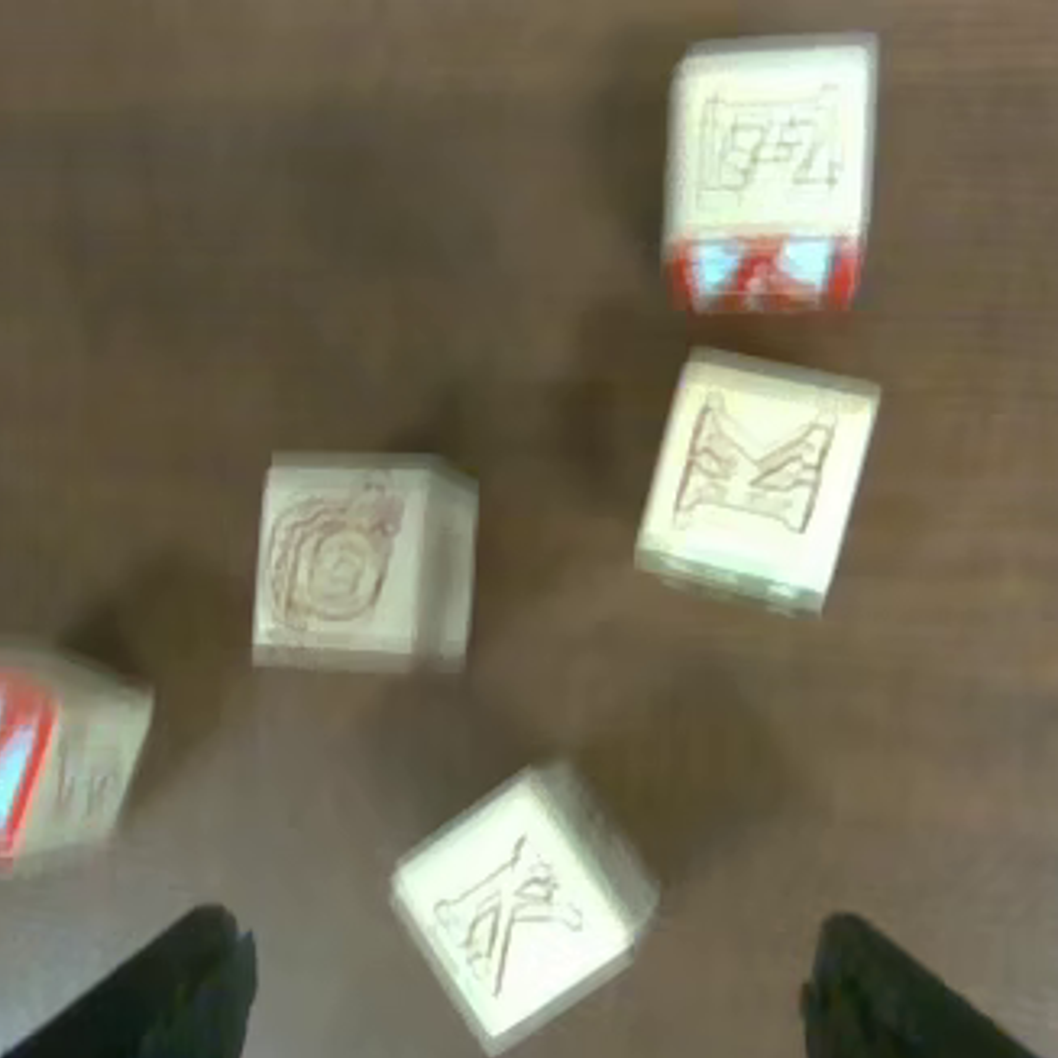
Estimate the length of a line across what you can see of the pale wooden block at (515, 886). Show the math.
True size ≈ 3.3 cm
Endpoints: (467, 817), (588, 993)
Size in pixels = √((588 − 467)² + (993 − 817)²) = 214 px
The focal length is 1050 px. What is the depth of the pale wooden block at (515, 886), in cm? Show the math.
Distance = focal length × true size ÷ size in pixels = 1050 × 3.3 ÷ 214 = 16.2 cm
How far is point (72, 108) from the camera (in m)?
0.237
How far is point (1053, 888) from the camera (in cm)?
17.5
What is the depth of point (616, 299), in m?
0.203
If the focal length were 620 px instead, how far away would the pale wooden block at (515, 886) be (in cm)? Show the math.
Distance = focal length × true size ÷ size in pixels = 620 × 3.3 ÷ 214 = 9.6 cm
